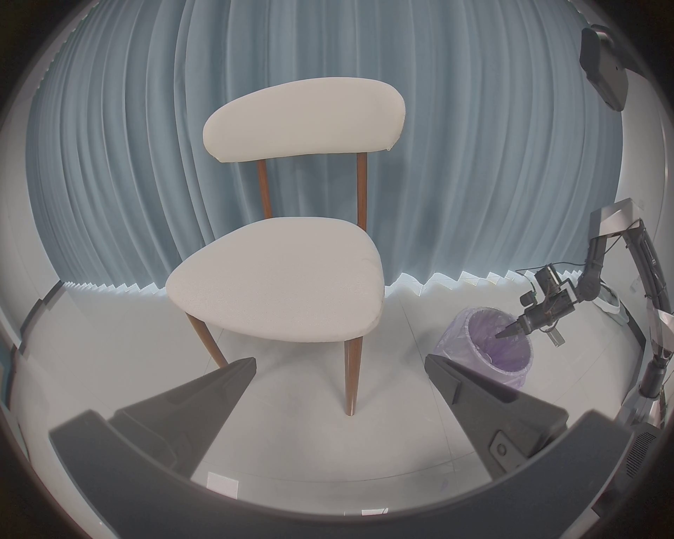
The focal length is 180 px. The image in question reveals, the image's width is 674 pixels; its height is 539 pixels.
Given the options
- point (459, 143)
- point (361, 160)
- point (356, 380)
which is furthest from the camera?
point (459, 143)

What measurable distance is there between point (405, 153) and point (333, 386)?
80.8 centimetres

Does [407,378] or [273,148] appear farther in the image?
[407,378]

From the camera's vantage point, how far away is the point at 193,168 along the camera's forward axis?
507mm

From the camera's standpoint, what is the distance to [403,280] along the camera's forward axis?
96.5cm

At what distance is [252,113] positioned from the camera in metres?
0.311

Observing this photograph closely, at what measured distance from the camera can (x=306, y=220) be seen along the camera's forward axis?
471 mm

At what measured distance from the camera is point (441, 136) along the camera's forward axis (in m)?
0.529

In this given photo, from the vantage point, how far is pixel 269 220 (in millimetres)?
488

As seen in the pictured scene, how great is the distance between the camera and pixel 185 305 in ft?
0.763

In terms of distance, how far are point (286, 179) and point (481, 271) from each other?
1.116 m

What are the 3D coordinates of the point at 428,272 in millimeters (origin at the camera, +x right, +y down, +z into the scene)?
(449, 11, 831)

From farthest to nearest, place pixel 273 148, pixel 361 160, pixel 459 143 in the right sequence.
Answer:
pixel 459 143 > pixel 361 160 > pixel 273 148

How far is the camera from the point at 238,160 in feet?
1.298

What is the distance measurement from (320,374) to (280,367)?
0.472 ft

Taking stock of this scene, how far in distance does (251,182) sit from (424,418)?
95.3 centimetres

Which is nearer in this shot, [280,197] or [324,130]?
[324,130]

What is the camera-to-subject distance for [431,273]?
865mm

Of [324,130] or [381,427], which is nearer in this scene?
[324,130]

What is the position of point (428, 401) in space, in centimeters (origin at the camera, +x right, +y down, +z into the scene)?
(28.9, 41.8, 46.0)

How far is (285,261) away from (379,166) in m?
0.550

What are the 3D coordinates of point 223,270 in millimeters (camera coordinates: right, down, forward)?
(-204, 1, 295)

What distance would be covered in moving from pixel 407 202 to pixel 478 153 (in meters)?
0.424
